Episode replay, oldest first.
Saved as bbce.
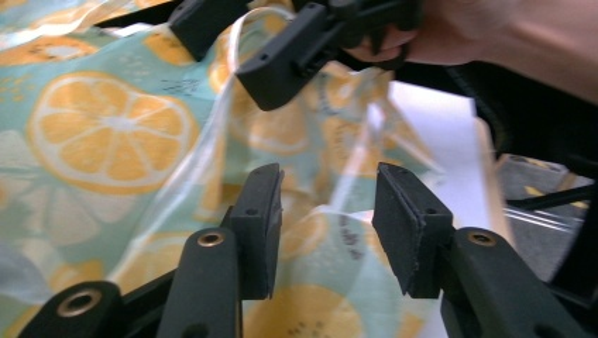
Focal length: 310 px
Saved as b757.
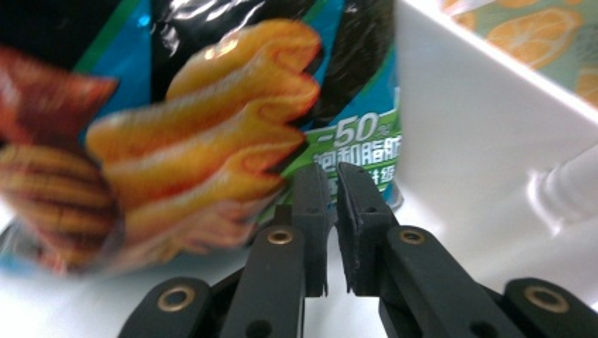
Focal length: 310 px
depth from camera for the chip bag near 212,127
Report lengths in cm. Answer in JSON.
{"value_cm": 9.7}
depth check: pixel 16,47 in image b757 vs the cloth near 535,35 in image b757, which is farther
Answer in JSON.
{"value": "cloth near 535,35 in image b757"}
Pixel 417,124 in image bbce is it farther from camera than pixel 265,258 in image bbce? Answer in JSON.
{"value": true}
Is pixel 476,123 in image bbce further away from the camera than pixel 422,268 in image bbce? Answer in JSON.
{"value": true}
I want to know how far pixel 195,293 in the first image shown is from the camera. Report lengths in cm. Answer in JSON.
{"value_cm": 5.4}
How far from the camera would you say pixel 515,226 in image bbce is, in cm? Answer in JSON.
{"value_cm": 117.3}
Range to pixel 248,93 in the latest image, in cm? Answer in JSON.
{"value_cm": 9.5}
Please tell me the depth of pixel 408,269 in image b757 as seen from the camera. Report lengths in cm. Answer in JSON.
{"value_cm": 6.2}
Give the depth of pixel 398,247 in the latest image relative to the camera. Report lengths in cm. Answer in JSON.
{"value_cm": 6.8}
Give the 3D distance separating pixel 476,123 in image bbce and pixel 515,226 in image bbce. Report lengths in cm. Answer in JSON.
{"value_cm": 107.5}
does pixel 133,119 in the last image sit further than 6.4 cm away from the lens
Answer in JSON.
{"value": true}
